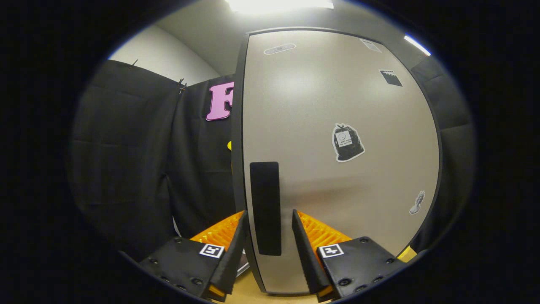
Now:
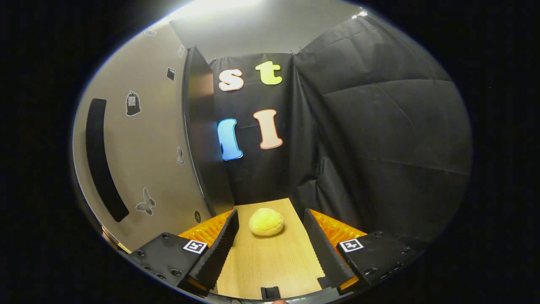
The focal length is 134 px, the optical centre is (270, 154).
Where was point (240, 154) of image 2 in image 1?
hidden
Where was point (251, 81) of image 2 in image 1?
hidden
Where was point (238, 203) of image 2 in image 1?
hidden
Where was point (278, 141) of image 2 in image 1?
hidden
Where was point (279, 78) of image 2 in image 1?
hidden
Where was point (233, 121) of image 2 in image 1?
hidden
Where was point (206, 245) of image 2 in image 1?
on the gripper
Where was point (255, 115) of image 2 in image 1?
hidden
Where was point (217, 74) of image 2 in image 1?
hidden
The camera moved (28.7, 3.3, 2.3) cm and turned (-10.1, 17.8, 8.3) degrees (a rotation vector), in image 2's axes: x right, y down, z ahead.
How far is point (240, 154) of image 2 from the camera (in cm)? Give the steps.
In image 1: hidden, so can't triangulate
Estimated depth ≈ 88.0 cm
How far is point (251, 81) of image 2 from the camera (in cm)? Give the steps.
In image 1: hidden, so can't triangulate
Estimated depth ≈ 88.6 cm
